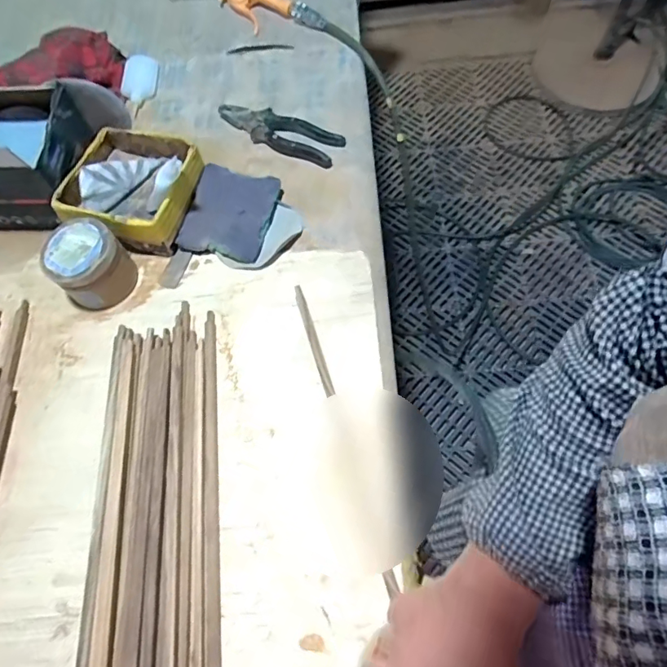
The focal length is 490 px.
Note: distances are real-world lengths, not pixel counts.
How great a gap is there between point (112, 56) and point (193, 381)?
21.80 inches

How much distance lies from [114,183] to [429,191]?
103.0 centimetres

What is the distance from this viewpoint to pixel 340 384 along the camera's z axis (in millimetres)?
526

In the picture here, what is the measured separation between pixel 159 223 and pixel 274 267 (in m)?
0.141

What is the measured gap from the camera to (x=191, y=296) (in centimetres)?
59.1

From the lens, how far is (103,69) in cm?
74.6

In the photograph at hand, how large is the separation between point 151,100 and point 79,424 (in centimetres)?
48.3

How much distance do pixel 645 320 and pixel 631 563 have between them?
129mm

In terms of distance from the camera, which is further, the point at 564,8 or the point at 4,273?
the point at 564,8

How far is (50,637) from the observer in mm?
448

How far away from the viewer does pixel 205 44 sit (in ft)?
2.457

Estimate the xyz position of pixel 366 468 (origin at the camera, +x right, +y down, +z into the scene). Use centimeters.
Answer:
(3.3, 13.3, 48.7)

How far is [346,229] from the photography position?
2.016 ft

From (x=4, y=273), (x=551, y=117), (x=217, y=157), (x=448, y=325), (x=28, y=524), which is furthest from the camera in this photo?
(x=551, y=117)

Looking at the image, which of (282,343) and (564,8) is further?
(564,8)

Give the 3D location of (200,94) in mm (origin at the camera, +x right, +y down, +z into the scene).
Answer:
(-194, -348, 722)

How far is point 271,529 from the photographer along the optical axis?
472 mm

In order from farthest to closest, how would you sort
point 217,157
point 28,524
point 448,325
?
point 448,325, point 217,157, point 28,524

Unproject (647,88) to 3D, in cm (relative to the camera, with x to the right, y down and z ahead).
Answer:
(92.9, -72.6, 146.5)

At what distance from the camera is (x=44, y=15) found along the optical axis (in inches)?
32.28

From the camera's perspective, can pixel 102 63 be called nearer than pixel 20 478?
No

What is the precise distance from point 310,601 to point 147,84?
718mm

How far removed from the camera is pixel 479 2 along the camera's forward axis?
160.9cm
